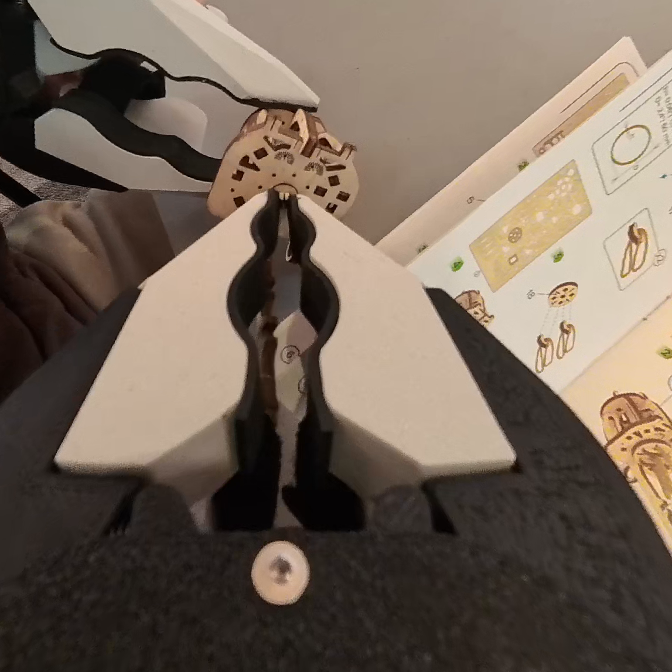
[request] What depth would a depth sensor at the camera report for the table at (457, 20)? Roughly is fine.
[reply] 0.27 m
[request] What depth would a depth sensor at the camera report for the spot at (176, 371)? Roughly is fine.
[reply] 0.08 m
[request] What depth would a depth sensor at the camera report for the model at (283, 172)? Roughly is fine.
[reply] 0.14 m
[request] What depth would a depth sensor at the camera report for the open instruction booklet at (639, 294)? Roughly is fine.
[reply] 0.18 m
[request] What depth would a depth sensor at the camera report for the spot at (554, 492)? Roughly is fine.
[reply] 0.07 m
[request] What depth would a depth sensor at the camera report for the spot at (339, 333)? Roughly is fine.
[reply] 0.09 m
